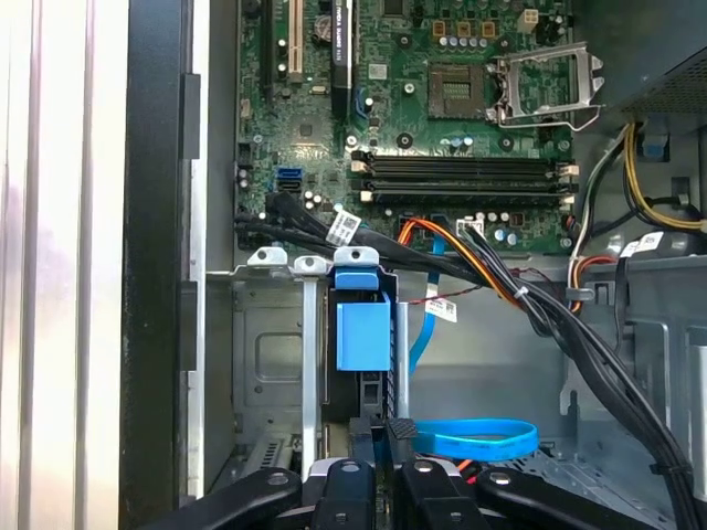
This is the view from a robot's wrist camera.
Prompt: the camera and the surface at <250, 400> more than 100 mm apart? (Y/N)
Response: Y.

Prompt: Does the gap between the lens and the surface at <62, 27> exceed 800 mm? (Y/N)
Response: N.

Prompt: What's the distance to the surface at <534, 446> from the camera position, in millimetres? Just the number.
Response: 174

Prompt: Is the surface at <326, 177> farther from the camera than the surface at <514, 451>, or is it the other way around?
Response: surface at <326, 177>

